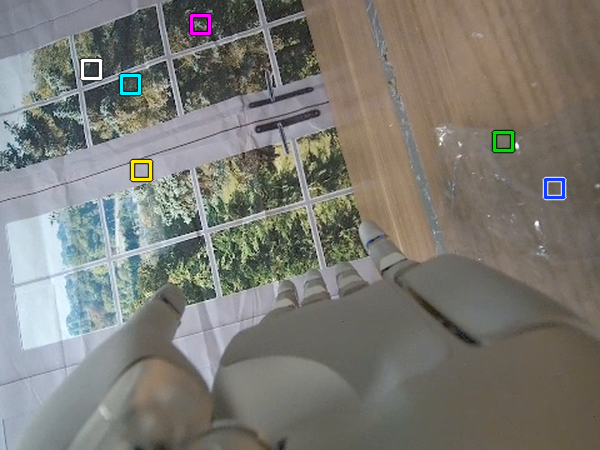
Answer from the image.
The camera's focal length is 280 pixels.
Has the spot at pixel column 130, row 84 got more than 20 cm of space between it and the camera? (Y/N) Y
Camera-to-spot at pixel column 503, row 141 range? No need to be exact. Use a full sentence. Along the camera's viewing axis, the spot at pixel column 503, row 141 is 16 cm out.
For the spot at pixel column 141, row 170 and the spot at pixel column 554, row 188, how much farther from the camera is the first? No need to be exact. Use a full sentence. Along the optical axis, the spot at pixel column 141, row 170 is offset behind the spot at pixel column 554, row 188 by 38 cm.
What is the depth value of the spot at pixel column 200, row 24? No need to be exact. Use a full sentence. In this image, the depth of the spot at pixel column 200, row 24 is roughly 55 cm.
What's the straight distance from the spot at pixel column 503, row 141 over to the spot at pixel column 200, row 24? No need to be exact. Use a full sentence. The straight-line distance between the spot at pixel column 503, row 141 and the spot at pixel column 200, row 24 is 60 cm.
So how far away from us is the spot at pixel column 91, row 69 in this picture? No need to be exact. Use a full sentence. The depth at the spot at pixel column 91, row 69 is 54 cm.
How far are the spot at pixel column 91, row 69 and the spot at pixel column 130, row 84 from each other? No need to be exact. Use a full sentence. In the real scene, the spot at pixel column 91, row 69 and the spot at pixel column 130, row 84 are separated by 9 cm, point to point.
